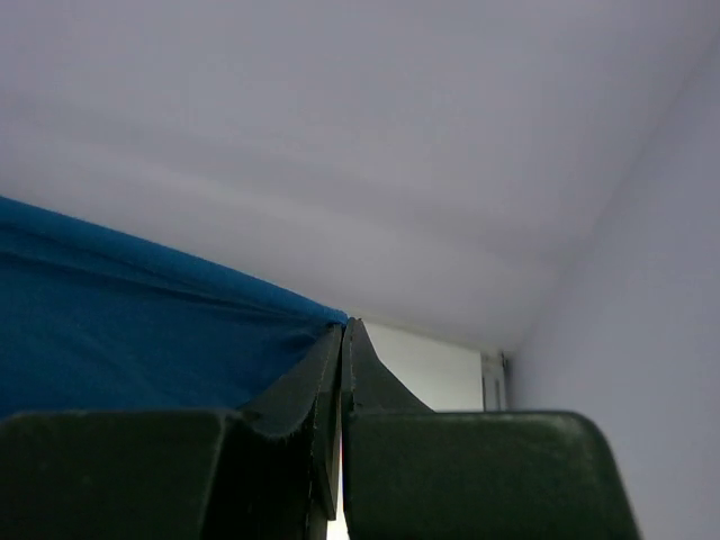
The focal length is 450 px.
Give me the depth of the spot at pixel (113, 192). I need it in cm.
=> Maybe 88.5 centimetres.
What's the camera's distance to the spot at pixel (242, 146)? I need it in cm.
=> Somewhere near 78.2 centimetres.
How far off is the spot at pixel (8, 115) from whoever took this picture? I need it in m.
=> 0.827 metres, roughly.
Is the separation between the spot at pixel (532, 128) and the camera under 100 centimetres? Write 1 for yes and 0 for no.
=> 1
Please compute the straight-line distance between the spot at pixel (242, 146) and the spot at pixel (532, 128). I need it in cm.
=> The distance is about 48.4 centimetres.
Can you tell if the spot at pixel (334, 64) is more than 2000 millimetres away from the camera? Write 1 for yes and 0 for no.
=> 0
